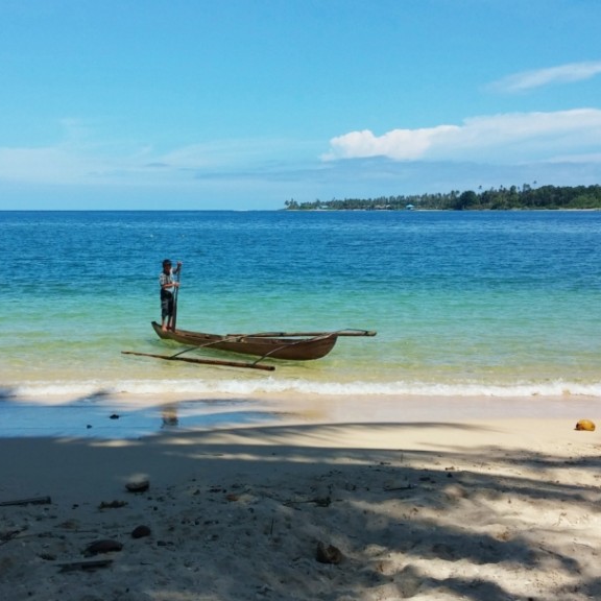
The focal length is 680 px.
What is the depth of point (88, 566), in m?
3.871
